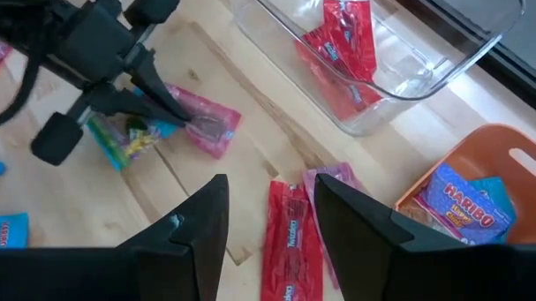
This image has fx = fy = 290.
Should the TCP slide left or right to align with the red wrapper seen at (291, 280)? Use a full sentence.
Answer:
The red wrapper seen at (291, 280) lies to the gripper's right.
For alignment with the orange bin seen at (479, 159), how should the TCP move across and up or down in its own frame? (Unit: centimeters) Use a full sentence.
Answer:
Aligning the claw with the orange bin seen at (479, 159) in the gripper frame takes 21.3 centimeters right and 6.0 centimeters down.
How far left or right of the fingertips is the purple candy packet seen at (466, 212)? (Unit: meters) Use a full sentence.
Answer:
To line the gripper up with the purple candy packet seen at (466, 212), it needs to move 0.177 meters right.
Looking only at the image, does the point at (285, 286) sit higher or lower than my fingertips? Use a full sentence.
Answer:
The point at (285, 286) is lower in the image.
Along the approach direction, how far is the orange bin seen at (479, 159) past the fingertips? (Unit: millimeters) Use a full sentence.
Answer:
Moving straight along its axis, the tool tip reaches the level of the orange bin seen at (479, 159) after 162 millimeters.
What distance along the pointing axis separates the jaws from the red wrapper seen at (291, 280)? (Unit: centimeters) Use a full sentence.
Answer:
The red wrapper seen at (291, 280) lies ahead of the gripper tips, along the gripper axis, by 10.0 centimeters.
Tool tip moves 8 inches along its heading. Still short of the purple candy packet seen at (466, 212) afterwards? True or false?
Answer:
false
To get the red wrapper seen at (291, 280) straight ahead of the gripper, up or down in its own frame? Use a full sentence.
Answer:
In the gripper's frame, pointing straight at the red wrapper seen at (291, 280) requires the gripper to move down.
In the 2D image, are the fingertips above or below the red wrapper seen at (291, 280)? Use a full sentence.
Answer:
In the 2D image, the fingertips are above the red wrapper seen at (291, 280).
